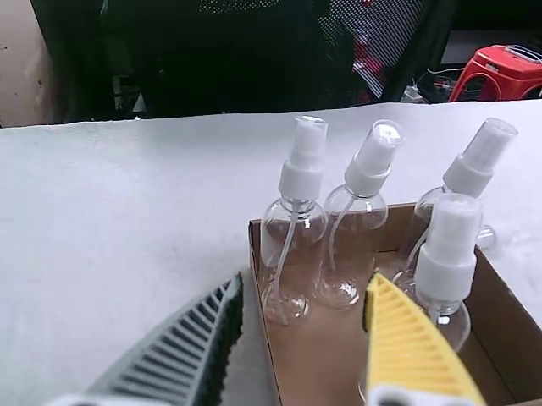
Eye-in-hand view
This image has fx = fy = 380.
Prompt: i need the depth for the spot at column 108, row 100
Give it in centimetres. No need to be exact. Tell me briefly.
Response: Maybe 171 cm.

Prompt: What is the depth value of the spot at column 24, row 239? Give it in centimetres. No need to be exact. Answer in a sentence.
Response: The depth is 35 cm.

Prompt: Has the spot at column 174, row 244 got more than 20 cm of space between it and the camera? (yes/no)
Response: yes

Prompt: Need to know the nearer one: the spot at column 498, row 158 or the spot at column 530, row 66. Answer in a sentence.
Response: The nearer one is the spot at column 498, row 158.

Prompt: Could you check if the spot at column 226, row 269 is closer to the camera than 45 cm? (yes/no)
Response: yes

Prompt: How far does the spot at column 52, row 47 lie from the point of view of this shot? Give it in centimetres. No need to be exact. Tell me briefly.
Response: Close to 129 cm.

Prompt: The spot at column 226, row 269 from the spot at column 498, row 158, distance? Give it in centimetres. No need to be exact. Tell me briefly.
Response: 22 cm or so.

